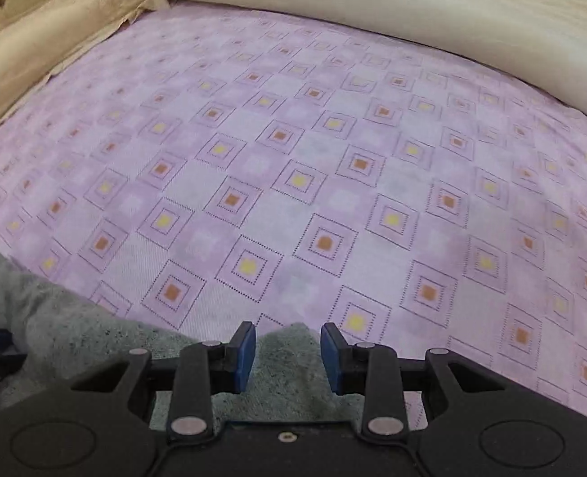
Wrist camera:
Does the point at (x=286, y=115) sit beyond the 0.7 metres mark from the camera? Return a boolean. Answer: False
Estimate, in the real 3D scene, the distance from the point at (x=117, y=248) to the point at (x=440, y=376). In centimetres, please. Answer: ~24 centimetres.
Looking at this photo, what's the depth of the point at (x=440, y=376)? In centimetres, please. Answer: ~7 centimetres.
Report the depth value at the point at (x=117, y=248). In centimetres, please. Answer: ~23 centimetres.
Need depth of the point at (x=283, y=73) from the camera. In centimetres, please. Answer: ~36 centimetres.
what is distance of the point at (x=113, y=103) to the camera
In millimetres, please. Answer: ~351 millimetres.
